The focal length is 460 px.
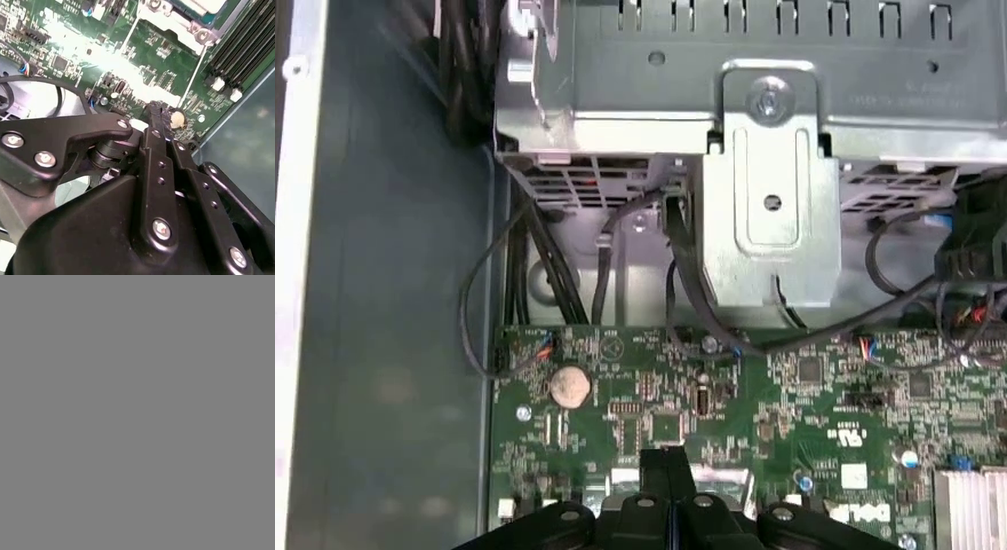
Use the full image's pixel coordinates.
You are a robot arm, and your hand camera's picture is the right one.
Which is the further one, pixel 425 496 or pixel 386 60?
pixel 425 496

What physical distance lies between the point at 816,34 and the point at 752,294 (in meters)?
0.10

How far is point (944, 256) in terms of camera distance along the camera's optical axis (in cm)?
18.9

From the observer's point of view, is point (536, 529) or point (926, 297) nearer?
point (536, 529)

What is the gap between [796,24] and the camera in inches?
6.44

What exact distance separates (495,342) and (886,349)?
202mm

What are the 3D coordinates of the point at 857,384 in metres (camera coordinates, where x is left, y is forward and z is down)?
(-0.113, 0.233, 0.054)

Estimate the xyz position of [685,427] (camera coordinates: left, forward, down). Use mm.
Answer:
(-24, 230, 74)

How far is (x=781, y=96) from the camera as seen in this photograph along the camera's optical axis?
16.1 centimetres

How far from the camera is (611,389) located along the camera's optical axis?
23.1 cm

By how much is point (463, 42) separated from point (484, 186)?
92 millimetres

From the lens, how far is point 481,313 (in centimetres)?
21.9

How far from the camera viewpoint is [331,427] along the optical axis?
105 millimetres

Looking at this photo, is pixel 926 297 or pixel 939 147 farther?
pixel 926 297

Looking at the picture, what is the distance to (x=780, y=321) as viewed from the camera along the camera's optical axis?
24.7 centimetres

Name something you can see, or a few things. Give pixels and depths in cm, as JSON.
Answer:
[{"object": "coin cell battery", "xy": [570, 387], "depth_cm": 22.5}, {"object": "metal drive cage", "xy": [766, 148], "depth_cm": 15.9}]

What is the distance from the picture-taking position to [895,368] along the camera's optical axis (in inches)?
9.19

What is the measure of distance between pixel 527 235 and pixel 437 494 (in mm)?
134
